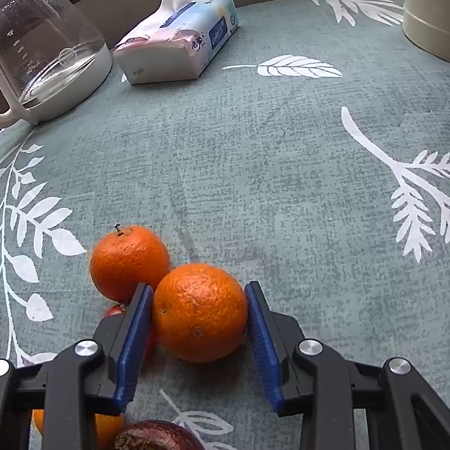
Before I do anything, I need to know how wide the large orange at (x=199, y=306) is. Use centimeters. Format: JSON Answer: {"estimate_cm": 3.5}
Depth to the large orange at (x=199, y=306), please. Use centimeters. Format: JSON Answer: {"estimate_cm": 10.2}
